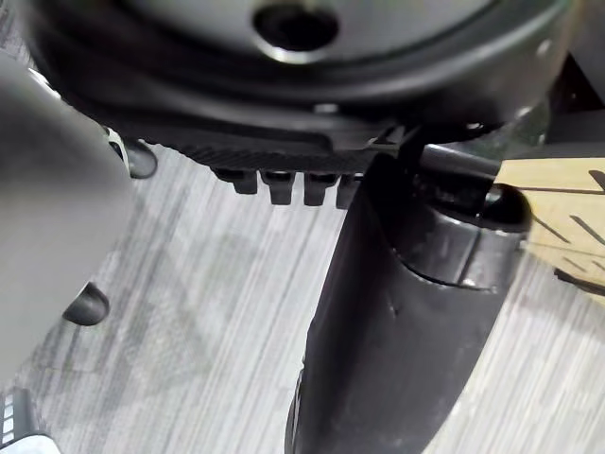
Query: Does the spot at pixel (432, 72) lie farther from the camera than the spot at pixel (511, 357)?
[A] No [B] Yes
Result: [A]
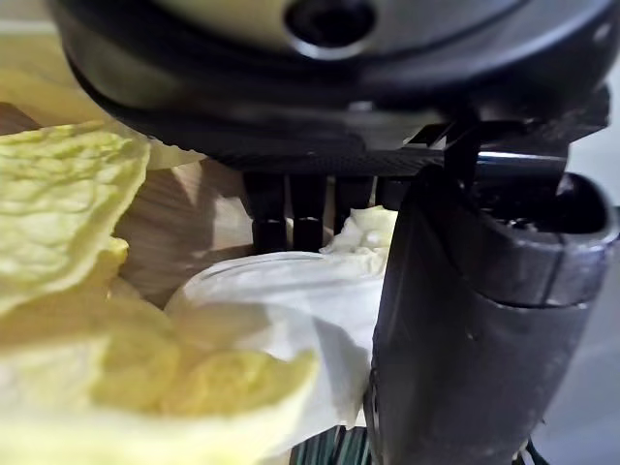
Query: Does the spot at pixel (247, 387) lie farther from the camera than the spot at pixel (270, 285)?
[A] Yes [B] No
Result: [B]
